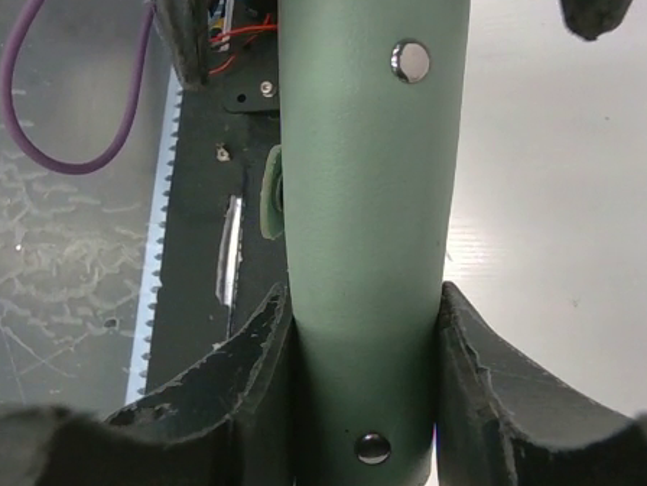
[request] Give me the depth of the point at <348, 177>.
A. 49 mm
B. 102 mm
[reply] B
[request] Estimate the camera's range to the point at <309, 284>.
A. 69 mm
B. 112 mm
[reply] B
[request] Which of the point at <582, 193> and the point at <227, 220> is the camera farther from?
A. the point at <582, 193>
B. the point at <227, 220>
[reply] B
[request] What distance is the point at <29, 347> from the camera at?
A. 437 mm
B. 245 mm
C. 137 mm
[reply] A
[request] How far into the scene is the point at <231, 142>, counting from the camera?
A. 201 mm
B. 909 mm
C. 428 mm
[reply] C
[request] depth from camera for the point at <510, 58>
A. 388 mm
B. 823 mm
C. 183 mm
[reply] A
